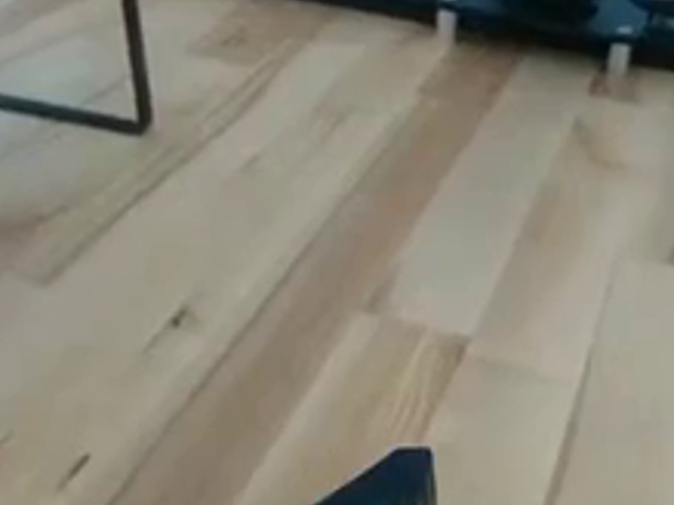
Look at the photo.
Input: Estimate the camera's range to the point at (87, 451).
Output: 323 millimetres or so.
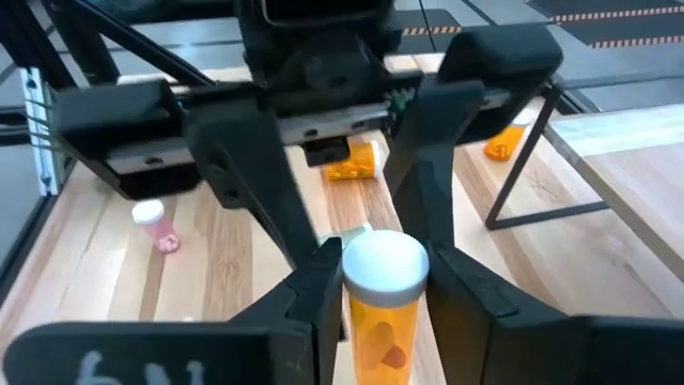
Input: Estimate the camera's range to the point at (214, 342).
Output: 36 millimetres or so.
